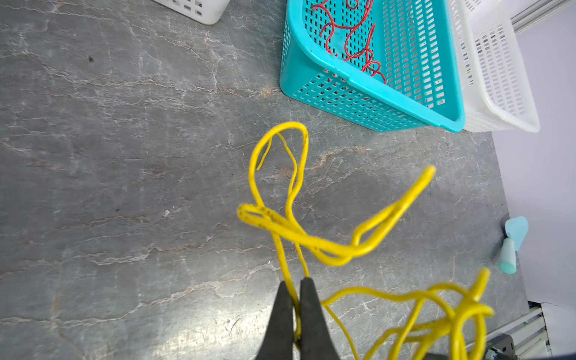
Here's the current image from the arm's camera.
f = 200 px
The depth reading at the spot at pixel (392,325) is twenty-eight centimetres.
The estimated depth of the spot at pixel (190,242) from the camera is nineteen centimetres.
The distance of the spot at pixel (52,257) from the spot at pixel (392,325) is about thirty-seven centimetres.
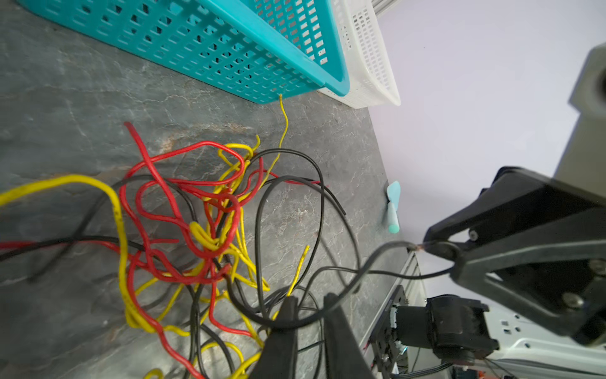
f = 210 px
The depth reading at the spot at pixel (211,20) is thirteen centimetres.
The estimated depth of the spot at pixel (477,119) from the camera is fifty-seven centimetres.
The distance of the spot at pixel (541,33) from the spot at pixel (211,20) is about seventy-five centimetres.
